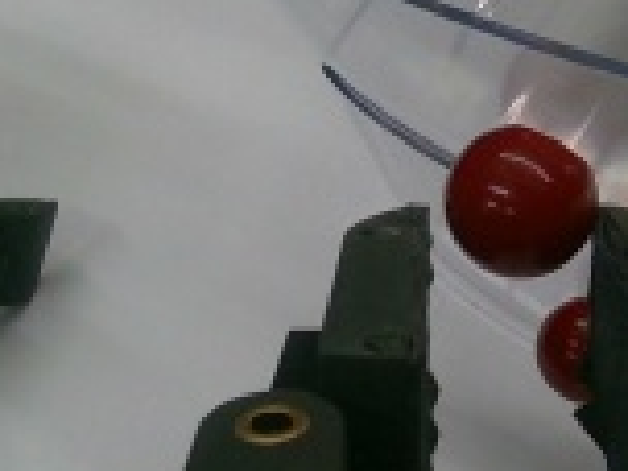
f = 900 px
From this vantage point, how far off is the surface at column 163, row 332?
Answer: ~20.8 cm
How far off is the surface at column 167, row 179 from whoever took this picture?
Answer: ~23.9 cm
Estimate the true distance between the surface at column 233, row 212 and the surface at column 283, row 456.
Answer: ~16.2 cm
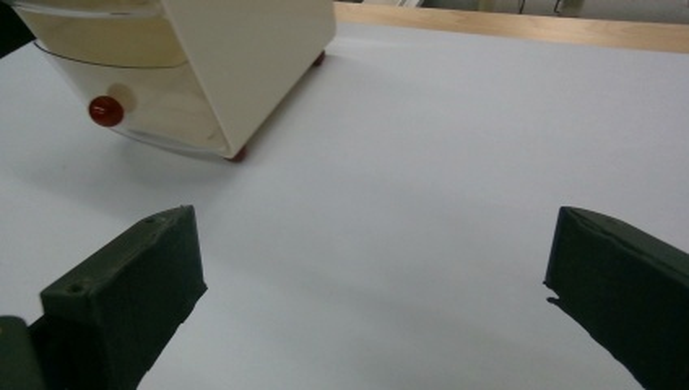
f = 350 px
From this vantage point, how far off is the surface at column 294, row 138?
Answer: ~25.0 cm
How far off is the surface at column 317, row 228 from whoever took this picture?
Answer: ~20.0 cm
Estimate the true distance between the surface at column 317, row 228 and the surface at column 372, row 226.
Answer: ~3.1 cm
